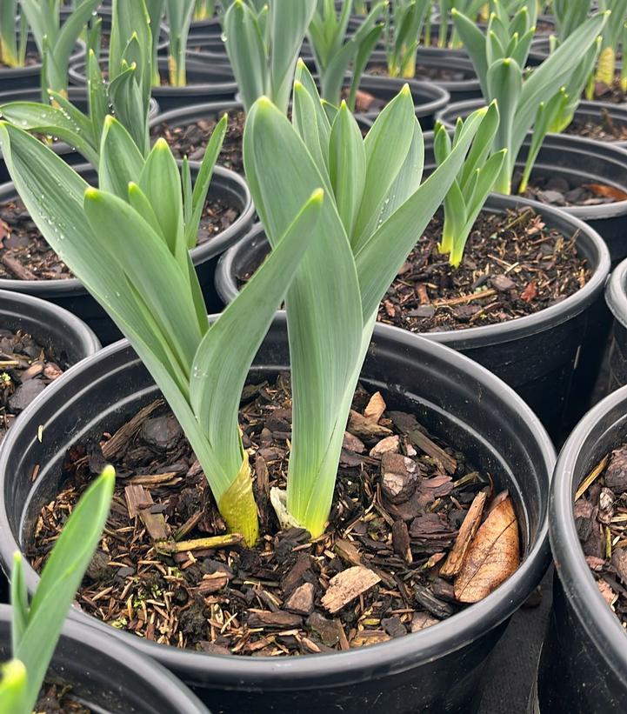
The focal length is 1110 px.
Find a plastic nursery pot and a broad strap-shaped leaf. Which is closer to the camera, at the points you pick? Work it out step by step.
Plastic nursery pot: pixel (511, 340), depth ≈ 61.1 cm
Broad strap-shaped leaf: pixel (306, 300), depth ≈ 41.3 cm
Comparison: 41.3 < 61.1
Closer: broad strap-shaped leaf
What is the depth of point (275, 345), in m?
0.578
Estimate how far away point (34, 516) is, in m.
0.497
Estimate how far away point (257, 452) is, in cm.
53.7
